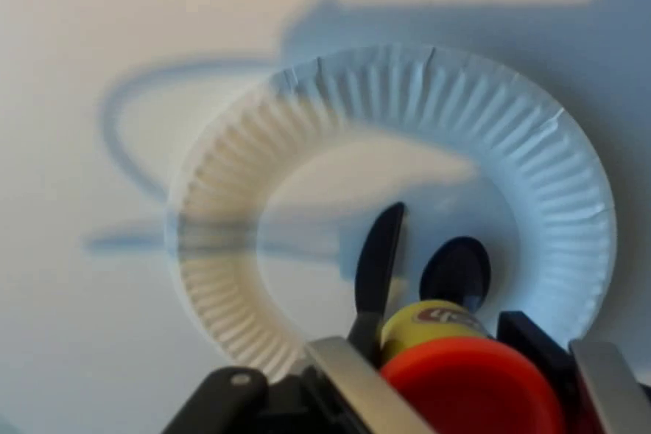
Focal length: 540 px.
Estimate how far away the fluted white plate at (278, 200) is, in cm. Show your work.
Real size ≈ 20.9 cm
Opposite edges: (167, 231), (606, 178)
Apparent size = √((606 − 167)² + (231 − 178)²) = 442 px
Depth = focal length × real size ÷ apparent size = 540 × 20.9 ÷ 442 = 25.5 cm
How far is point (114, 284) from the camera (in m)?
0.32
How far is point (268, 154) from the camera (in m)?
0.26
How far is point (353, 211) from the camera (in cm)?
27.5
